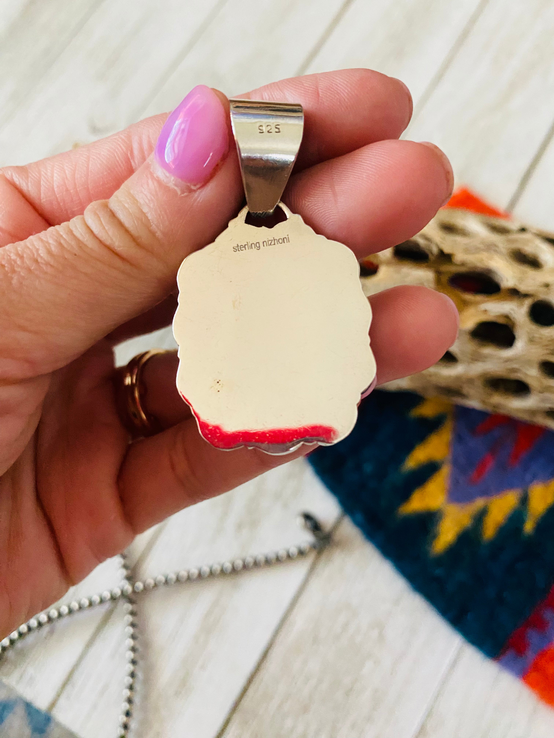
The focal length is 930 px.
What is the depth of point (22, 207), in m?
0.15
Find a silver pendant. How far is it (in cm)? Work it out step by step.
Pixel: (273, 313)
Edges: (264, 103), (276, 452)
Size in pixels = √((276 − 264)² + (452 − 103)²) = 349 px
Actual size ≈ 5.0 cm
Depth = focal length × actual size / size in pixels = 930 × 5.0 / 349 = 13.3 cm
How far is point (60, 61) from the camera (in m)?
0.22
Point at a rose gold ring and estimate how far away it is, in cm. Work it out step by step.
Pixel: (136, 397)
Edges: (134, 356), (136, 438)
Size in pixels = √((136 − 134)² + (438 − 356)²) = 82 px
Actual size ≈ 1.5 cm
Depth = focal length × actual size / size in pixels = 930 × 1.5 / 82 = 17.0 cm
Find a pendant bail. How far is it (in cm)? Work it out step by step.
Pixel: (266, 149)
Edges: (263, 215), (267, 102)
Size in pixels = √((267 − 263)² + (215 − 102)²) = 113 px
Actual size ≈ 1.6 cm
Depth = focal length × actual size / size in pixels = 930 × 1.6 / 113 = 13.2 cm
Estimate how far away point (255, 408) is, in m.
0.13
